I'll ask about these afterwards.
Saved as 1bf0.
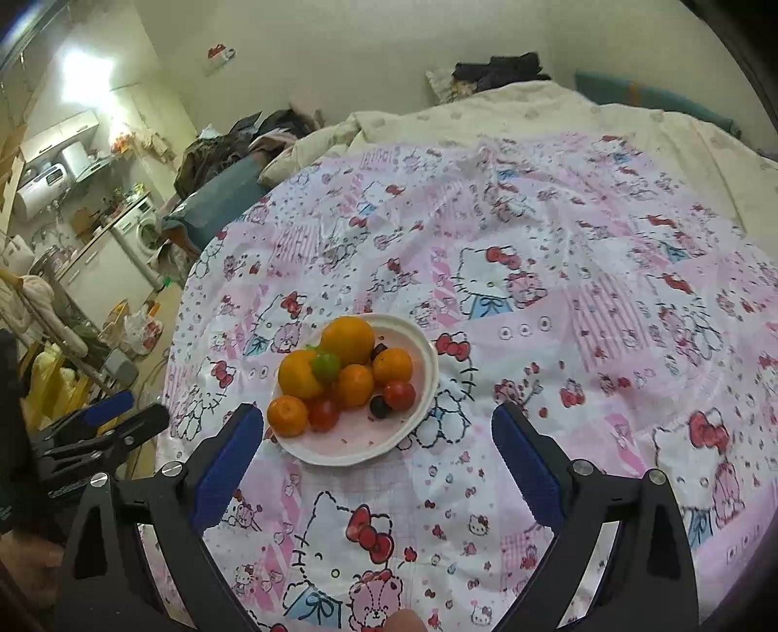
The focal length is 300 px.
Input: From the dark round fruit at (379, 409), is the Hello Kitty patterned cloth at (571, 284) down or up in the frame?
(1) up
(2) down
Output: (1)
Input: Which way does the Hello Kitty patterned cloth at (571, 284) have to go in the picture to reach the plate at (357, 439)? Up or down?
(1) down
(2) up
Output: (1)
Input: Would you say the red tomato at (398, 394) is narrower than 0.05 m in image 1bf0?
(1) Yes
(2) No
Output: (1)
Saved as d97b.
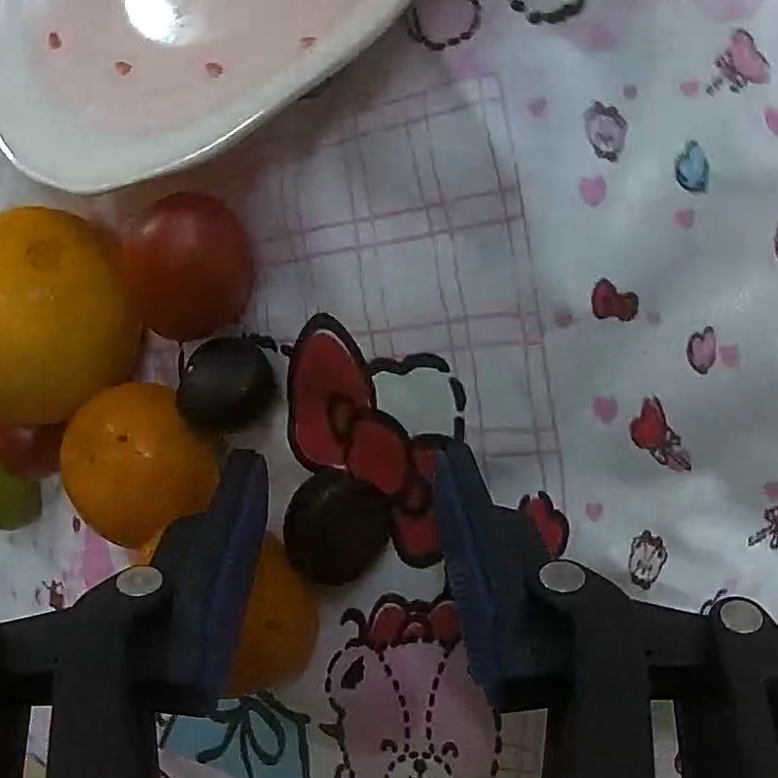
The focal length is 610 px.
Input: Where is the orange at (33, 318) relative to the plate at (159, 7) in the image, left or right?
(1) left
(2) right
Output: (1)
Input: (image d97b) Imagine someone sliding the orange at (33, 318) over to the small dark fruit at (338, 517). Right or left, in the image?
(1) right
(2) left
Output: (1)
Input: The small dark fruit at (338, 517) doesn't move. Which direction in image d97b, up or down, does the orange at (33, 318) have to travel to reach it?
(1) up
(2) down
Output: (2)
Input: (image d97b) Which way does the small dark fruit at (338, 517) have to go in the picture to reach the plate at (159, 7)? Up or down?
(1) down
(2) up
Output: (2)
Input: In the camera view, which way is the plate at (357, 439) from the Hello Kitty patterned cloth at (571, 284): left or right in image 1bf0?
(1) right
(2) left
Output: (2)
